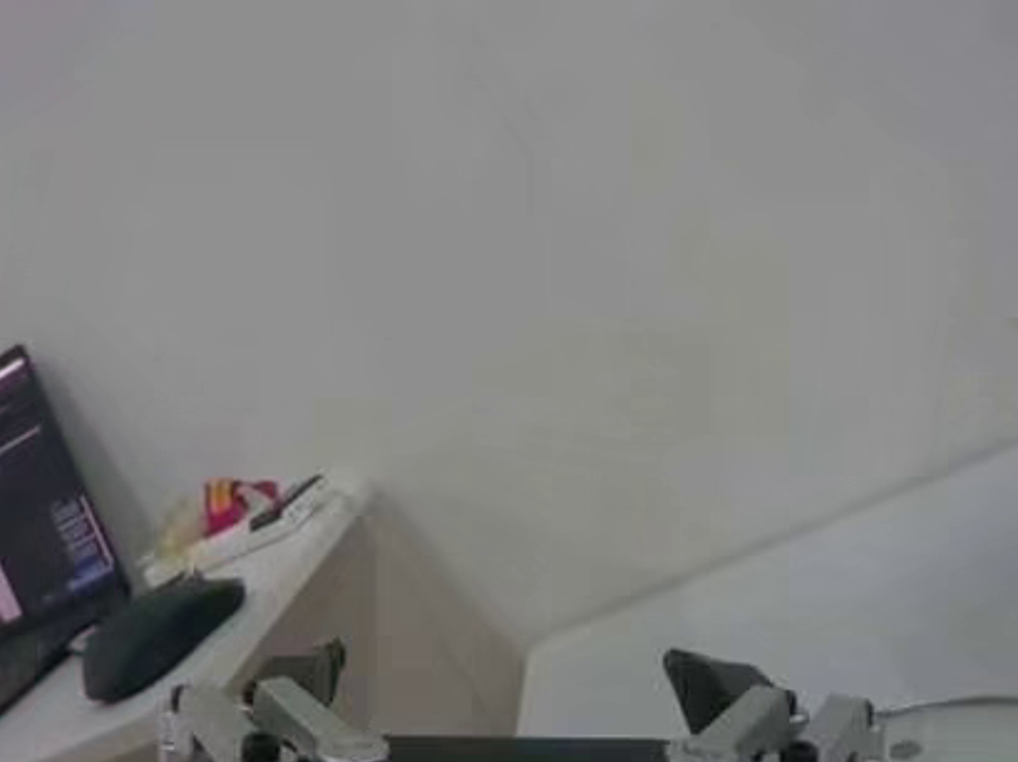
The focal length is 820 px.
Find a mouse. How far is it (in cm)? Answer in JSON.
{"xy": [142, 639], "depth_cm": 45.9}
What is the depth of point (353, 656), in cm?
78.0
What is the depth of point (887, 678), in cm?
47.2
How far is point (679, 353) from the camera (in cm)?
64.9
